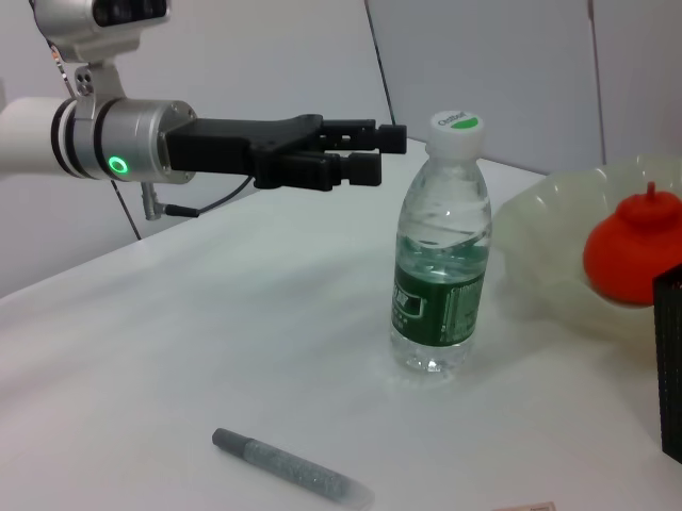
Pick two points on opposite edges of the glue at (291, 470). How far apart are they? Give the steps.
Real size ≈ 1.6 cm
Edges: (287, 481), (297, 457)
Size in the image = √((297 - 287)² + (481 - 457)²) = 26 px
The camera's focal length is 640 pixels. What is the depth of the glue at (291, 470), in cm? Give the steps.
Distance from the camera = focal length · real size / size in the image = 640 · 1.6 / 26 = 39.4 cm
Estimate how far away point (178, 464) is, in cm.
44.1
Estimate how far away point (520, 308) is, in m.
0.502
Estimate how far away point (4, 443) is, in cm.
51.6
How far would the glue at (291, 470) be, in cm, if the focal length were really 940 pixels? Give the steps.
Distance from the camera = focal length · real size / size in the image = 940 · 1.6 / 26 = 57.8 cm
